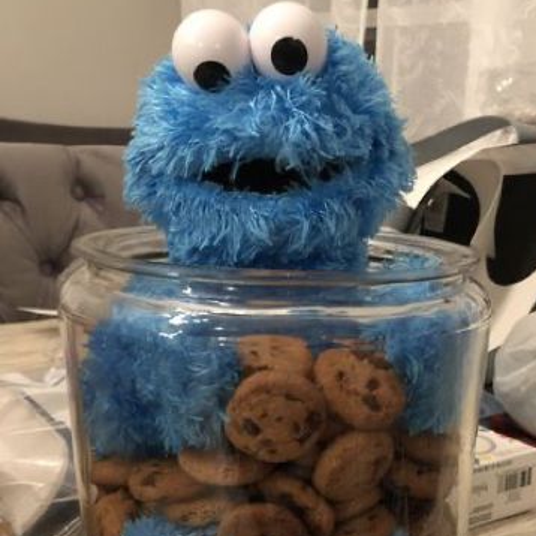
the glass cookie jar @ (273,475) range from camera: 63.6 centimeters
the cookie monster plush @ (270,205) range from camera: 64.6 centimeters
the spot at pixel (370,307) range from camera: 65.8 centimeters
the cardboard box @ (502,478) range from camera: 92.5 centimeters
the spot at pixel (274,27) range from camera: 63.3 centimeters
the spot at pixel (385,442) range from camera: 64.8 centimeters
